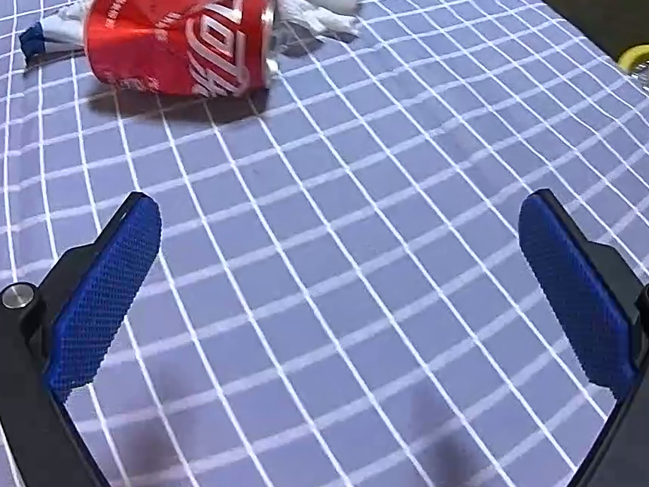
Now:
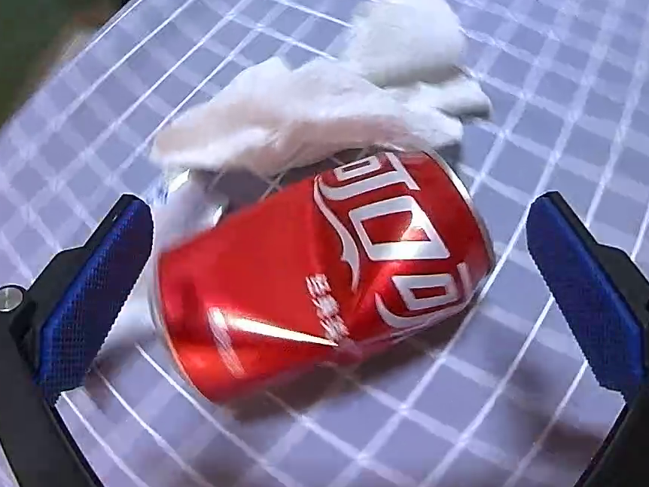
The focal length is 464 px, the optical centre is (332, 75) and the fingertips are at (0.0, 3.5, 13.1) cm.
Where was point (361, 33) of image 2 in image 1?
out of view
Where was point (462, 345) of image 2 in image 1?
[232, 129]
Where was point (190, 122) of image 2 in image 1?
out of view
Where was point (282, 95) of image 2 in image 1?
out of view
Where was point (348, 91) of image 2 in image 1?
out of view
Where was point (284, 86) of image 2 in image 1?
out of view
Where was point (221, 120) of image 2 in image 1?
out of view
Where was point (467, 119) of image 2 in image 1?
[337, 36]
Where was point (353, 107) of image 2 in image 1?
out of view
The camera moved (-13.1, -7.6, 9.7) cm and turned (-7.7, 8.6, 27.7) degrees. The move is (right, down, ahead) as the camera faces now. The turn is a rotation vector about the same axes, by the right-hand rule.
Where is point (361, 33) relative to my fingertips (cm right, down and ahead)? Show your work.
Same point in image 1: out of view, so can't triangulate
Depth ≈ 21.4 cm
Right of the camera = (x - centre x) × depth / focal length = (361 - 332) × 21.4 / 464 = 1.3 cm
Down from the camera = (y - centre y) × depth / focal length = (33 - 75) × 21.4 / 464 = -1.9 cm
From the fingertips = (right, down, depth) - fingertips = (1.3, -1.9, 21.4) - (0.0, 3.5, 13.1) = (1.3, -5.4, 8.3) cm
Between the fingers? no
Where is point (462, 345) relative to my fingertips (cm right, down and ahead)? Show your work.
Same point in image 1: (232, 129)
Lens distortion: too large to triangulate
Depth ≈ 15.3 cm
Right of the camera ≈ 5.0 cm
Down from the camera ≈ 10.5 cm
From the fingertips = (right, down, depth) - fingertips = (5.0, 10.5, 15.3) - (0.0, 3.5, 13.1) = (5.0, 7.0, 2.2) cm
Between the fingers? no
